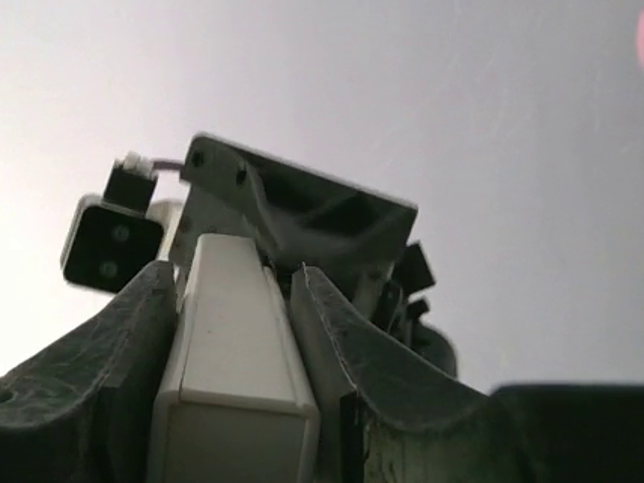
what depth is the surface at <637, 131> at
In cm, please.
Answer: about 67.5 cm
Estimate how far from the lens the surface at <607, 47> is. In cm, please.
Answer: about 67.0 cm
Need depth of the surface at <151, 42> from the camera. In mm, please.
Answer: about 759 mm
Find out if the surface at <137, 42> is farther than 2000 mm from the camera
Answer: nope
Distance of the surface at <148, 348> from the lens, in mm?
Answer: about 96 mm
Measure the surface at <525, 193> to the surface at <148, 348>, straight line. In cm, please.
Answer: about 65.4 cm
